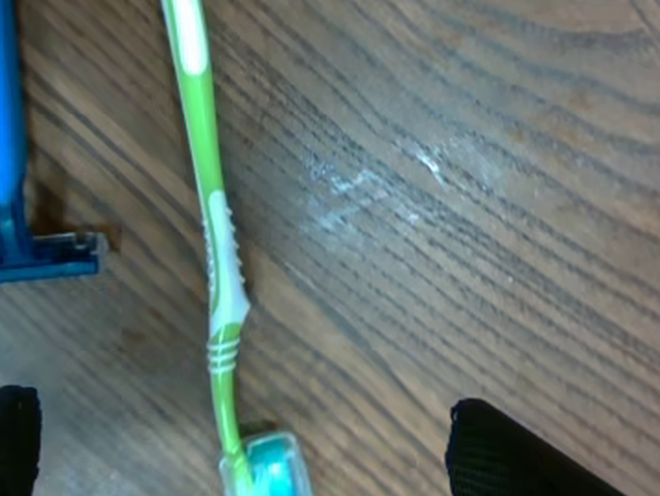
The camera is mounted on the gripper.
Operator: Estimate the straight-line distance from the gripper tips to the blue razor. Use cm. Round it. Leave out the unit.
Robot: 9
